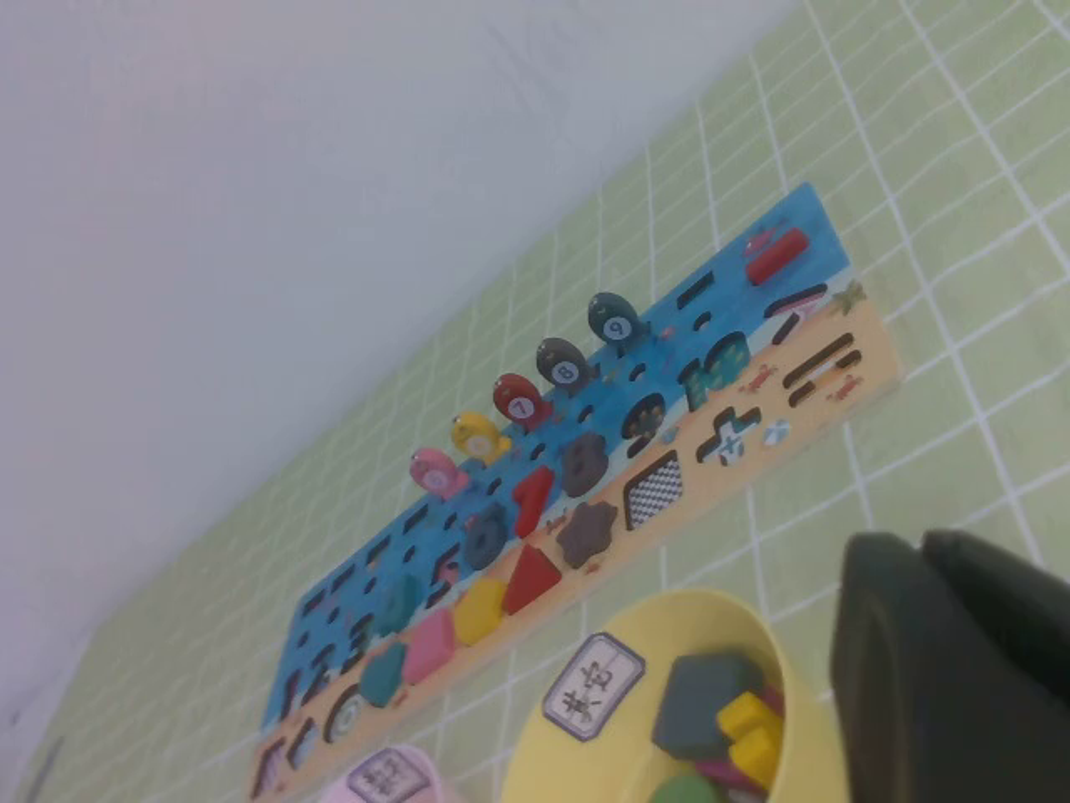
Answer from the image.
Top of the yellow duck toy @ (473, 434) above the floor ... 3.6 cm
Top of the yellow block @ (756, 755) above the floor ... 3.0 cm
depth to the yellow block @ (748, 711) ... 31.5 cm
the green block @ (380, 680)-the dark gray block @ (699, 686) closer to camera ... The dark gray block
